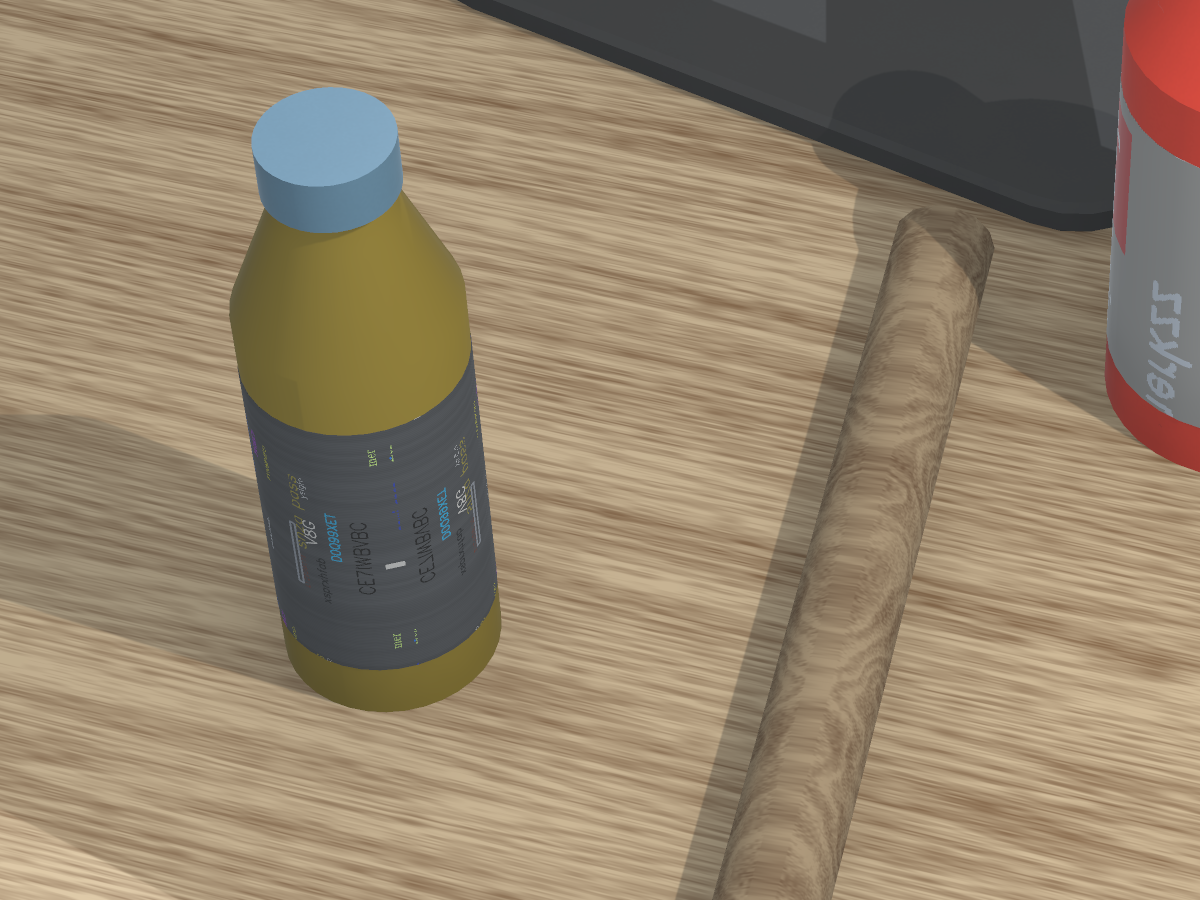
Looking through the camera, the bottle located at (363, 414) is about 84.1cm away.
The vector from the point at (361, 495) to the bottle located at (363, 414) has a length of 2.5cm.
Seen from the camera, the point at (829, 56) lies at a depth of 104.3cm.
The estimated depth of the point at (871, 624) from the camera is 89.2cm.
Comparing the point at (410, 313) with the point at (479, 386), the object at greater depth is the point at (479, 386).
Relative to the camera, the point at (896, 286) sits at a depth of 96.4cm.
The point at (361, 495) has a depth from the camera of 85.9cm.
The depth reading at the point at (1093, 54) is 103.8cm.
